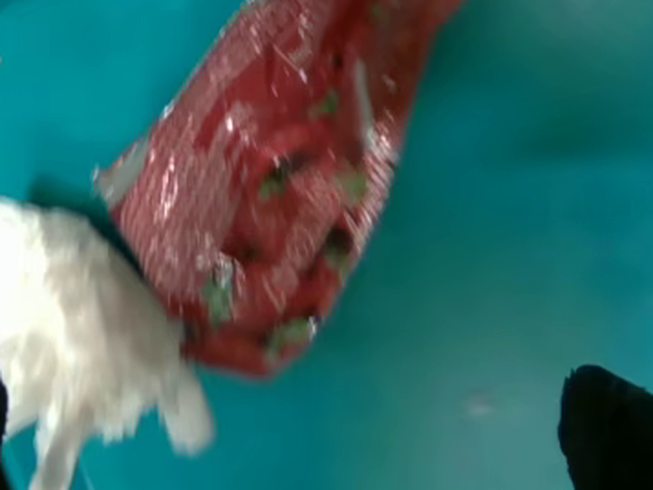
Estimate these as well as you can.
The off-center distance of the teal tray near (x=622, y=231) from the gripper centerline is 3.0 inches right.
The approach depth from the fingertips to the teal tray is about 1.7 inches.
